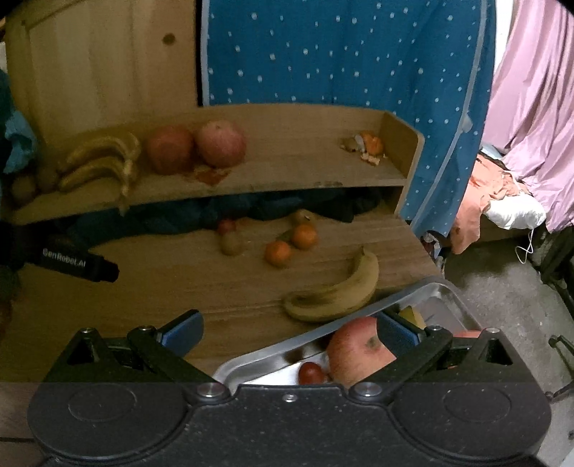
camera to the spot at 262,281 distance pls
A: 15.5 cm
B: 30.4 cm
C: 59.6 cm
D: 7.9 cm
B
I want the one farther from the camera, the spot at 450,329 or the spot at 372,401.
A: the spot at 372,401
B: the spot at 450,329
B
How far would I have to move to get from the spot at 192,360 to the spot at 163,356 in a straight line?
A: 6.5 cm
B: 11.0 cm
C: 3.8 cm
D: 18.7 cm
D
Kindly provide the distance between the spot at 372,401 and the spot at 262,281.
A: 5.9 cm
B: 12.3 cm
C: 25.7 cm
D: 53.6 cm
C
